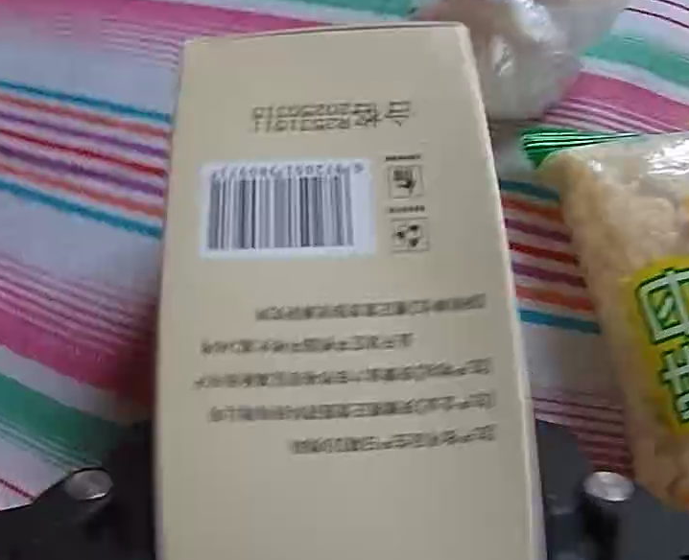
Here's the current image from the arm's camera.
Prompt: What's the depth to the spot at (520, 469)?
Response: about 75 millimetres

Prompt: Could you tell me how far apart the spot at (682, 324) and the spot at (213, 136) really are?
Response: about 97 millimetres

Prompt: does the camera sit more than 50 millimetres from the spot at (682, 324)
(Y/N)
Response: Y

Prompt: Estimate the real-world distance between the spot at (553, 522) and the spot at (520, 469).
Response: about 13 millimetres

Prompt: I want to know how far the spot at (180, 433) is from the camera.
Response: about 78 millimetres

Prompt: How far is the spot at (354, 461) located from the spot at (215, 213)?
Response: about 41 millimetres

